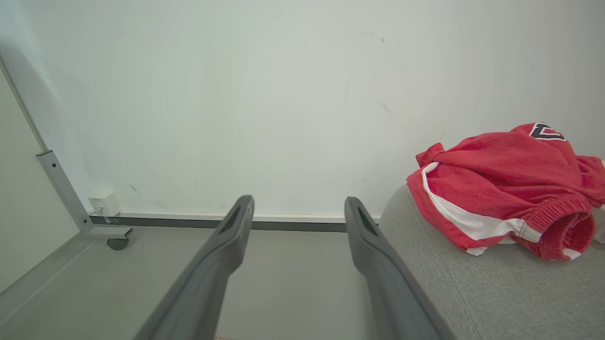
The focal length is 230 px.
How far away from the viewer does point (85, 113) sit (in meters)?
0.735

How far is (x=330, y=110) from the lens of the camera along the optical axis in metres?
0.634

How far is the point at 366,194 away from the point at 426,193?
453 mm

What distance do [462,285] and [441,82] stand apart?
0.513 metres

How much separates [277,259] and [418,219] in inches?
19.19

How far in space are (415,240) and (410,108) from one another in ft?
1.315

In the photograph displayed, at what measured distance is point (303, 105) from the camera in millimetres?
637

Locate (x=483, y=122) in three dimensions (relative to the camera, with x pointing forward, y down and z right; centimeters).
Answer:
(59.3, -17.4, 48.3)

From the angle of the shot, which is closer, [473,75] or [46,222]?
[473,75]

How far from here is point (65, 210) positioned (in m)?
0.744

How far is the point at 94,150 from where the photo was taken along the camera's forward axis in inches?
31.57

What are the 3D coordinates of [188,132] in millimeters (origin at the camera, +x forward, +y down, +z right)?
(721, -175, -351)

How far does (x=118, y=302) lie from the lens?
630 millimetres

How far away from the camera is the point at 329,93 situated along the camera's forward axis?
613mm

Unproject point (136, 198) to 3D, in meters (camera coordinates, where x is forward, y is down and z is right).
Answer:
(0.879, 0.037, -0.632)

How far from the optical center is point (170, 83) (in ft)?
2.149

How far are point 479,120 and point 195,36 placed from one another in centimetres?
77.5

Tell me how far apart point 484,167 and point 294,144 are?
50.0cm

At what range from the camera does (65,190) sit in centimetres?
73.0

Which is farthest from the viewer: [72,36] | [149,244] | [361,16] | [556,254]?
[149,244]

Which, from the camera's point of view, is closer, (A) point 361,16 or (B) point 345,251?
(A) point 361,16

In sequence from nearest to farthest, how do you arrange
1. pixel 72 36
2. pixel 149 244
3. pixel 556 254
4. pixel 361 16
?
pixel 556 254
pixel 361 16
pixel 72 36
pixel 149 244

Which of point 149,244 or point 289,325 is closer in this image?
point 289,325
